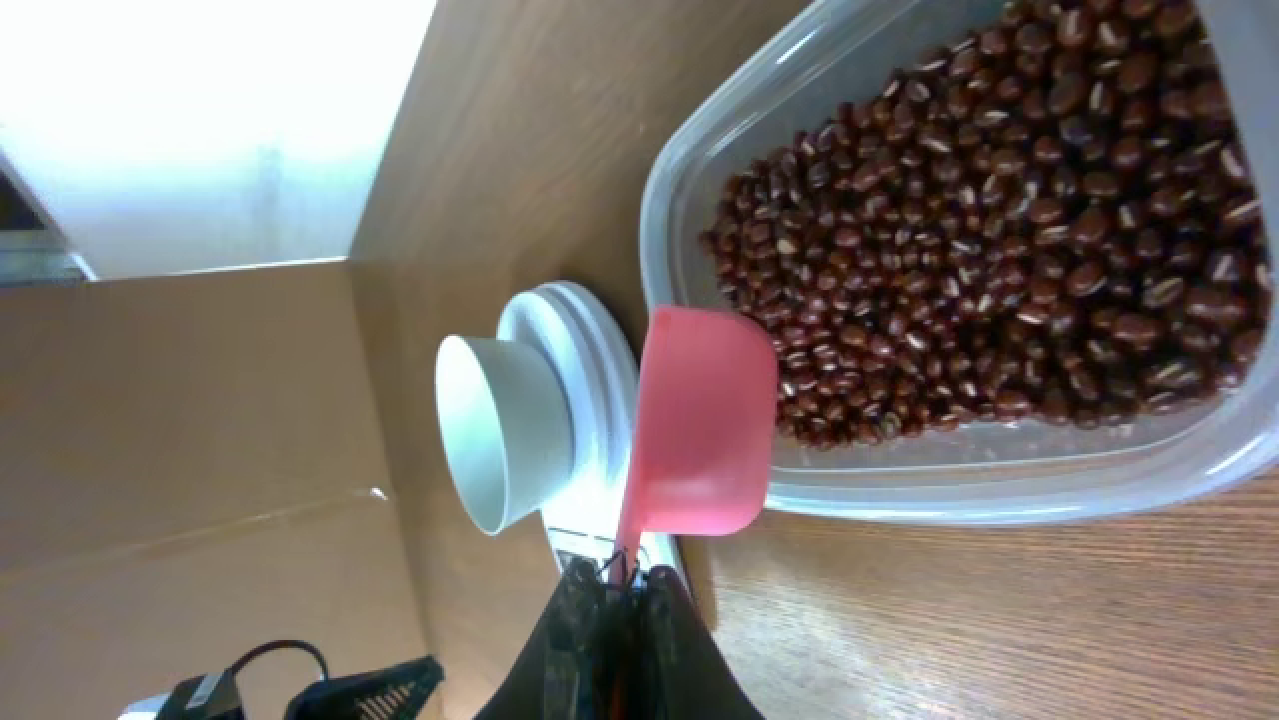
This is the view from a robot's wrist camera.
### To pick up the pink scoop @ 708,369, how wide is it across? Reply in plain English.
Side to side, the width of the pink scoop @ 708,369 is about 23 mm.

